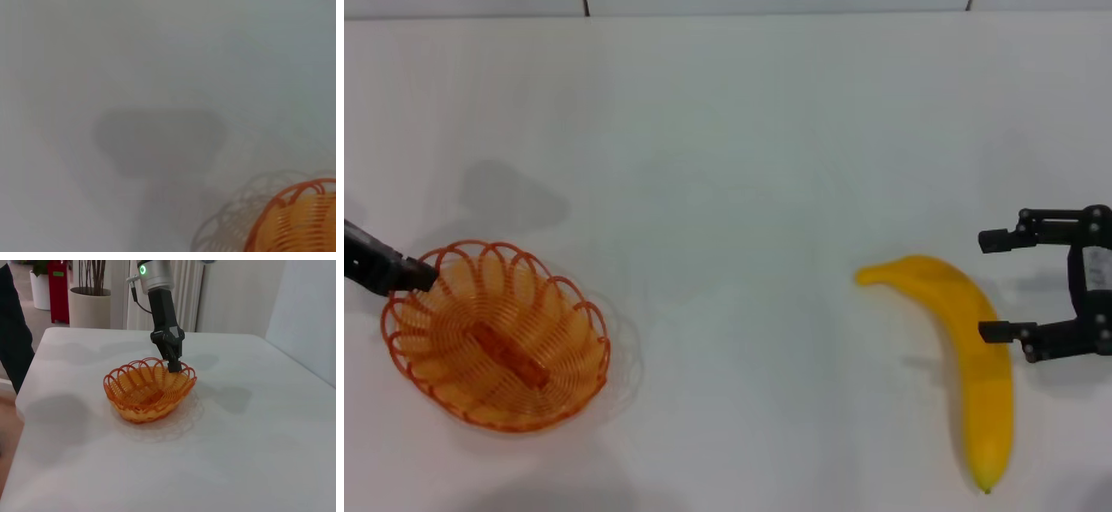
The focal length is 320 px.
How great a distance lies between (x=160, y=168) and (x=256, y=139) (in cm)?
8.7

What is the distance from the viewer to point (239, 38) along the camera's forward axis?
320 millimetres

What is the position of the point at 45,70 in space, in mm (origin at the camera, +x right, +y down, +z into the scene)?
(-98, -47, 266)

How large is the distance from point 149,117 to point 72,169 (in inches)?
2.83

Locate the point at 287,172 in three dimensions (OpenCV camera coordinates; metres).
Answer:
(0.097, 0.036, 0.257)

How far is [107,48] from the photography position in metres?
0.287

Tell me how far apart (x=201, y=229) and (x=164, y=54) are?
0.157 metres

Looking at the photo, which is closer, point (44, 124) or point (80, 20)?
point (44, 124)

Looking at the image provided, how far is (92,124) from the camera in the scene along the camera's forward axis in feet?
0.817

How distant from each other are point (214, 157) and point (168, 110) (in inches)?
2.12

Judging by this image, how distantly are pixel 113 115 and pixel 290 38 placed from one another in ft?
0.667

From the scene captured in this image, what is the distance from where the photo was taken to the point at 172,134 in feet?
0.841

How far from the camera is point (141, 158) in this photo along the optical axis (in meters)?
0.242

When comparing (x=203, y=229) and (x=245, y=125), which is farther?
(x=245, y=125)

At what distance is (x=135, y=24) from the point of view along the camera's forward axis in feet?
1.003

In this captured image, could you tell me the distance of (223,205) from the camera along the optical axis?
0.236 m

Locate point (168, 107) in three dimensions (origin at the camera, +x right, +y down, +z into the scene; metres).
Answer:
(0.003, -0.017, 0.268)

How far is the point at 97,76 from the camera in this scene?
0.271m

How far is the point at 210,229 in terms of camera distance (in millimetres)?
226

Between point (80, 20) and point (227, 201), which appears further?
point (80, 20)
